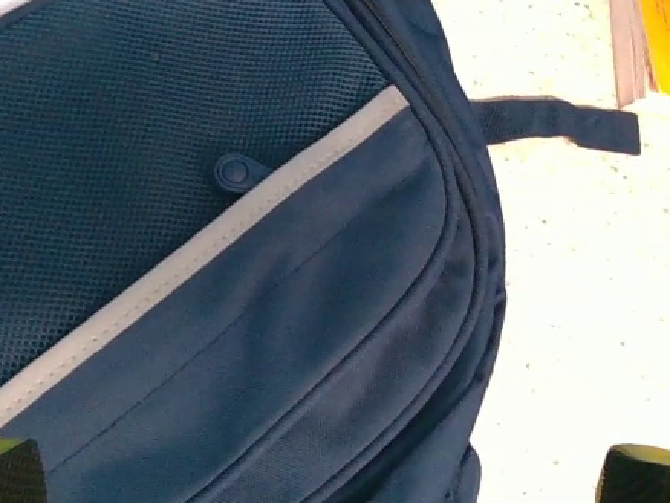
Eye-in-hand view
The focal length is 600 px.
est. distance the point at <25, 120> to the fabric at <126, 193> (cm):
3.7
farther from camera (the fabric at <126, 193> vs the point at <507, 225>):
point at <507, 225>
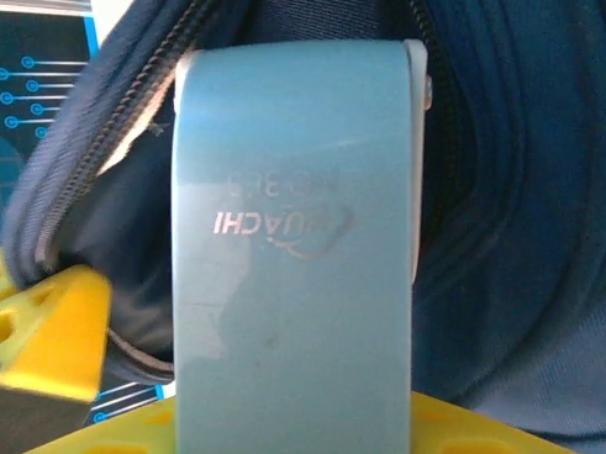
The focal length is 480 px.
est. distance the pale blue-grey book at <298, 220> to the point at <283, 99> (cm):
1.7
